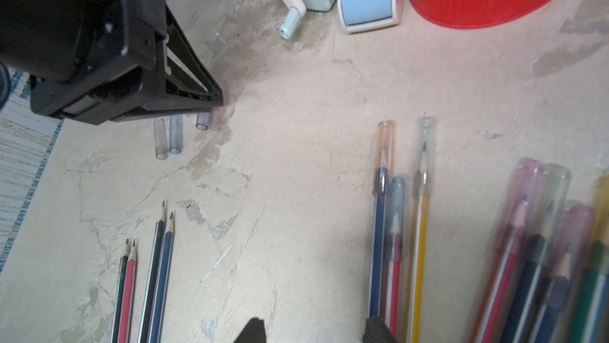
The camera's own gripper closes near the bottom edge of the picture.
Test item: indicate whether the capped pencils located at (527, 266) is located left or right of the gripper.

Right

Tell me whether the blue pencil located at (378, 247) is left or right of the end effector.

Right

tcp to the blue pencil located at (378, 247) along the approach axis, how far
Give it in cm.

5.3cm

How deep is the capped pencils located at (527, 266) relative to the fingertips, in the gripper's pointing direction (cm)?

2.8cm

